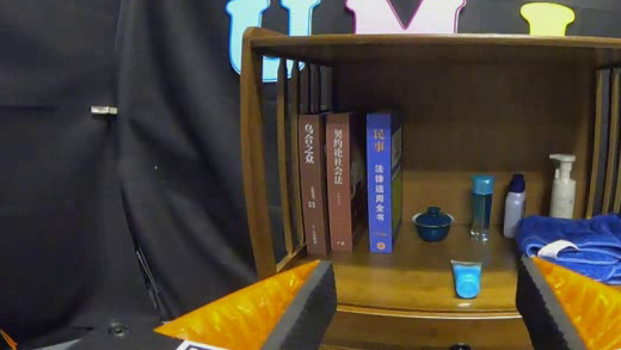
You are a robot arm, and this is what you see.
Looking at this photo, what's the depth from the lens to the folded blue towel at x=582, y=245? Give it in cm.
46 centimetres
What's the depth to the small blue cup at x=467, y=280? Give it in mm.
496 millimetres
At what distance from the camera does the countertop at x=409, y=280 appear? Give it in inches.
23 inches
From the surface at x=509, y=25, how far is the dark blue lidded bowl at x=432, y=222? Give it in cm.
68 centimetres
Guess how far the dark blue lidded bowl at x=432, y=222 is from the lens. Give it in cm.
70 centimetres
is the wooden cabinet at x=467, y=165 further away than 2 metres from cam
no
